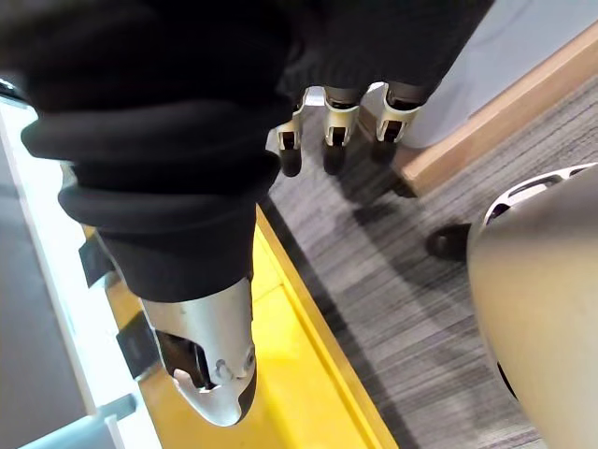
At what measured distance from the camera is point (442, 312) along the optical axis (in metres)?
0.54

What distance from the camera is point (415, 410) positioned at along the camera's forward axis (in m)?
0.56

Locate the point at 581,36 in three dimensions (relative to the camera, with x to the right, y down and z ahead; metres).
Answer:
(0.327, -0.224, 0.308)

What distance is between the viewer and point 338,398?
394 mm

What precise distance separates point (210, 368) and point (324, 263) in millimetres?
581

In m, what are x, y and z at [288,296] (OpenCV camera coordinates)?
(-0.006, 0.099, 0.442)

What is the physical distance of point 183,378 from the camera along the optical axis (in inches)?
3.09

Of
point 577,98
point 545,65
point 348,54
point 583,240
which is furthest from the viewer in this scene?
point 577,98

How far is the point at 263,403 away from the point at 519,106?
1.832 ft

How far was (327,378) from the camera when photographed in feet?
1.31

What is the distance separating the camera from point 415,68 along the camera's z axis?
2.92 inches

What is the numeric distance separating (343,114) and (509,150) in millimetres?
520

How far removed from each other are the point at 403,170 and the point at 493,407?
45.9cm

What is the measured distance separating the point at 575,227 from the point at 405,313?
47.9 cm

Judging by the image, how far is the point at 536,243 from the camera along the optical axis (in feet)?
0.48

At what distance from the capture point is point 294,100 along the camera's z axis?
0.245ft

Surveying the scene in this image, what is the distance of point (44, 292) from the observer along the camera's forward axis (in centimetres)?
81.5

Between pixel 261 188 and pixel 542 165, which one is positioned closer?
pixel 261 188

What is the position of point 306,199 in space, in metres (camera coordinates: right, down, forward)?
(0.033, -0.082, 0.676)

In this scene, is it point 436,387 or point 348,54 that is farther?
point 436,387

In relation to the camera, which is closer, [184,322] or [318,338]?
[184,322]

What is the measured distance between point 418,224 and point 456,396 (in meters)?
0.33

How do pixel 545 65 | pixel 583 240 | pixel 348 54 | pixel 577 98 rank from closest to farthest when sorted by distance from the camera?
pixel 348 54 → pixel 583 240 → pixel 545 65 → pixel 577 98
